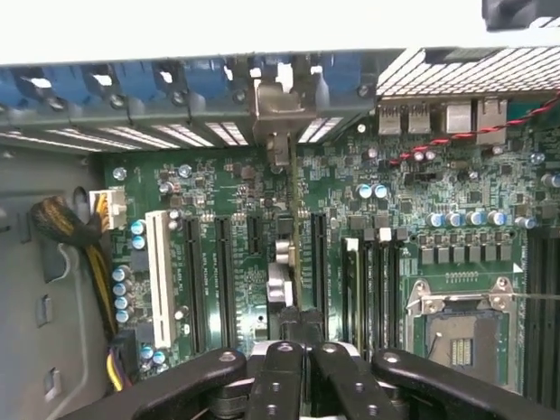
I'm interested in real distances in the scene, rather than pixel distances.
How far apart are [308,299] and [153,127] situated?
14.7cm

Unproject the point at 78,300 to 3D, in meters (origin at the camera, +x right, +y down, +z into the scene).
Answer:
(-0.117, 0.052, 0.203)

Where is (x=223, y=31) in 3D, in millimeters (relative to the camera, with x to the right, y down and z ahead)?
(-12, -39, 77)

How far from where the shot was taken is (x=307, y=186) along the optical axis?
229mm

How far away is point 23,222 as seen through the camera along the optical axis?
161 millimetres

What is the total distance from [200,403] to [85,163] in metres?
0.18

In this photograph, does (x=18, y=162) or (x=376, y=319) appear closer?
(x=18, y=162)

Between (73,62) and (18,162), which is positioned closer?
(73,62)

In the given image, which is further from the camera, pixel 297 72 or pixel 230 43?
pixel 297 72

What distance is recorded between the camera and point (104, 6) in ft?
0.25

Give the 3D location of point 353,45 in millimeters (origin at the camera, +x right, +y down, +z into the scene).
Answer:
(16, -36, 77)

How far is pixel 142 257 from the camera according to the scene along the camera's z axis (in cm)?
22.6

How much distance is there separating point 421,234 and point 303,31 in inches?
7.35

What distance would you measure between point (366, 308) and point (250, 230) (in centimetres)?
9.2

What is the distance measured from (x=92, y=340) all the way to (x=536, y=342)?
11.46 inches

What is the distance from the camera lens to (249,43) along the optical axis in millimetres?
77

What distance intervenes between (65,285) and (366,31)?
0.20 metres

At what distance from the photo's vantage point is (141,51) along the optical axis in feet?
0.25

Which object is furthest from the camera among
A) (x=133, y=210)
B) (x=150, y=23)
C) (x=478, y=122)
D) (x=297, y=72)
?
(x=133, y=210)

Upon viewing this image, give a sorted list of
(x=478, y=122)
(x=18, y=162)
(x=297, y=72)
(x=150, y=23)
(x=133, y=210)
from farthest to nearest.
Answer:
(x=133, y=210), (x=478, y=122), (x=18, y=162), (x=297, y=72), (x=150, y=23)

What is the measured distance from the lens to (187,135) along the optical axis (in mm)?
164

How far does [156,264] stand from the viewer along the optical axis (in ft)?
0.72

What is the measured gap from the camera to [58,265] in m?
0.18
